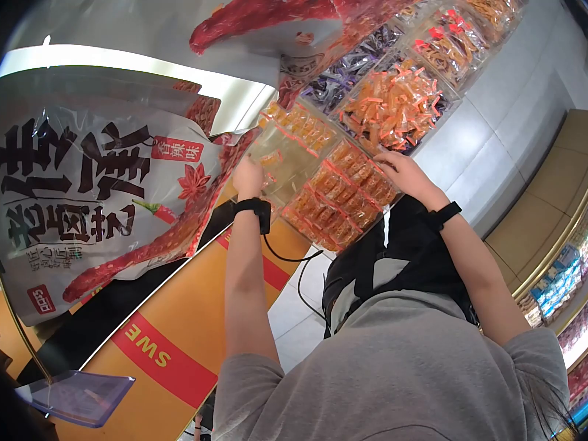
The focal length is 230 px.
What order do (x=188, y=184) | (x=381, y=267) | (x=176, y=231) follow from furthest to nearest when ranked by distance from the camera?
(x=381, y=267) > (x=176, y=231) > (x=188, y=184)

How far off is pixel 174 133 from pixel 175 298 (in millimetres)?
253

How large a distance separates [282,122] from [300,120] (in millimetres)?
42

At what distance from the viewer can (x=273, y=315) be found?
1.836 metres

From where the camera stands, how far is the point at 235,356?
216 millimetres

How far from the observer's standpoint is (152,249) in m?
0.199

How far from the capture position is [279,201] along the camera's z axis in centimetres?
68.1

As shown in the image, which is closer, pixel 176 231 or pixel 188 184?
pixel 188 184

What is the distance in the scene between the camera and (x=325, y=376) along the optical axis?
0.180 m

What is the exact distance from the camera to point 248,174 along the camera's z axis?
1.456 ft

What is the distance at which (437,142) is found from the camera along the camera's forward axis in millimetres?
948

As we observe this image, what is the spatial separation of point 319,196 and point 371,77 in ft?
1.042

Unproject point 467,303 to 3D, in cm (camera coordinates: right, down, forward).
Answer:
(28.7, 14.4, 27.7)

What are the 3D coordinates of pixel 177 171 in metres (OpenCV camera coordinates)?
(-0.102, -0.042, 0.176)

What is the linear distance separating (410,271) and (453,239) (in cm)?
9.1

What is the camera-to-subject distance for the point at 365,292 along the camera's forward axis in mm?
346

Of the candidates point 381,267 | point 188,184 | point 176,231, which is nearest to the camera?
point 188,184

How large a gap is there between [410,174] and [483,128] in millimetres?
1044

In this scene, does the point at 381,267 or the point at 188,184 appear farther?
the point at 381,267

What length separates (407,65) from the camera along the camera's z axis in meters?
0.379

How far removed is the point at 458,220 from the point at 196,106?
0.406 meters

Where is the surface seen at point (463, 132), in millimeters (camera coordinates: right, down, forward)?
(893, -470, 882)
